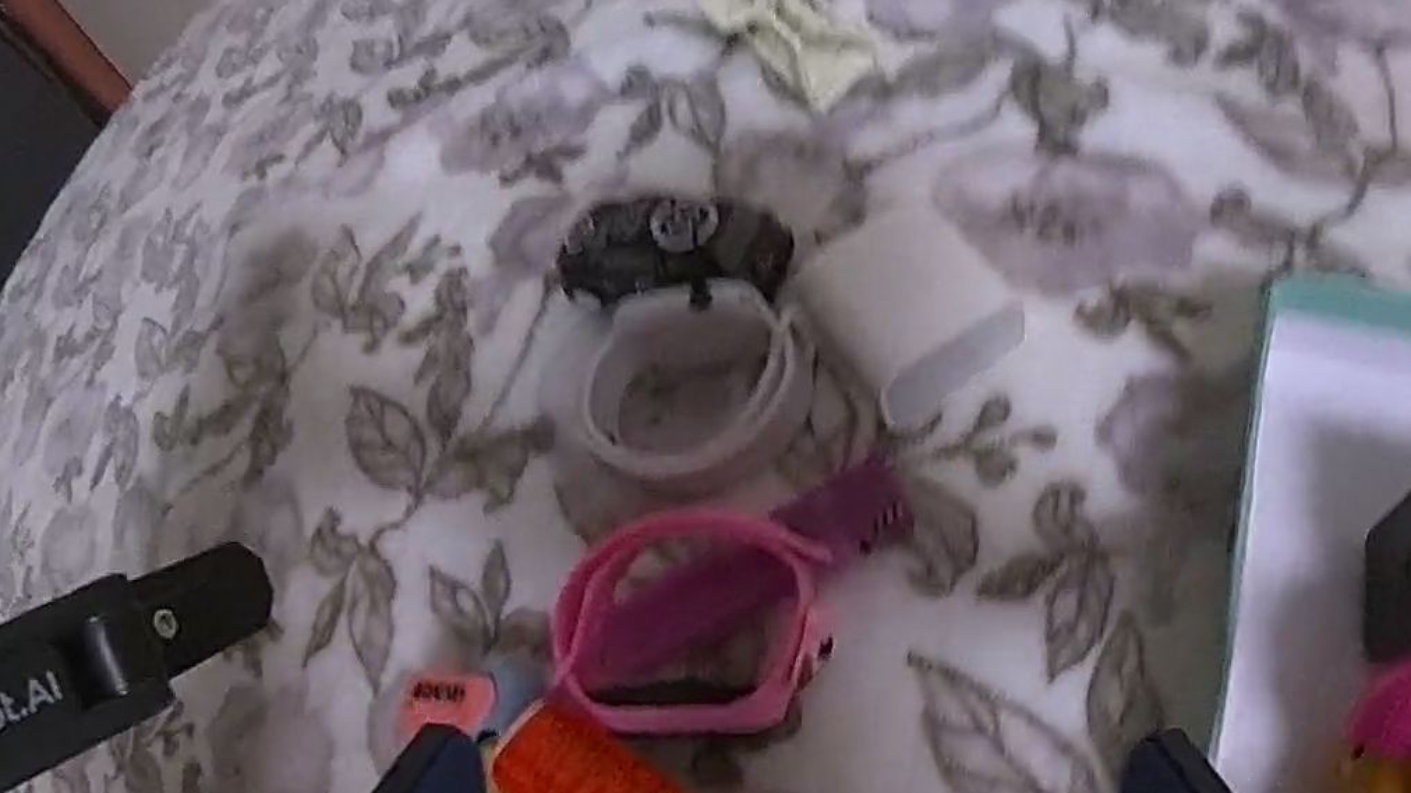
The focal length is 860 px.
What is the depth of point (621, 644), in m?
0.199
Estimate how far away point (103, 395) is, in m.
0.341
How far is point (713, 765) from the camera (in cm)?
19.2
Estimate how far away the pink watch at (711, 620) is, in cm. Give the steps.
Physical size ≈ 6.2 cm
Edges: (552, 620), (826, 620)
Size in the image = 826 − 552 = 274 px
Depth = focal length × physical size ÷ size in the image = 860 × 6.2 ÷ 274 = 19.5 cm
